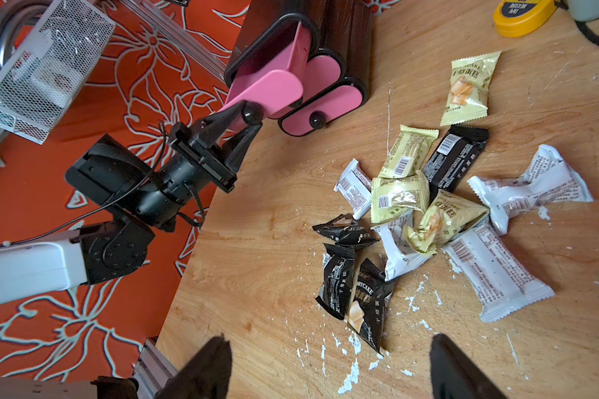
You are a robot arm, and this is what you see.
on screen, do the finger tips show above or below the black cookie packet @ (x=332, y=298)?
Below
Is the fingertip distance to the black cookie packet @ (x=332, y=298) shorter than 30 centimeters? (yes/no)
Yes
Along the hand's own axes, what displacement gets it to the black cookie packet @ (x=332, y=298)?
0.3 centimeters right, then 16.0 centimeters down, then 17.8 centimeters forward
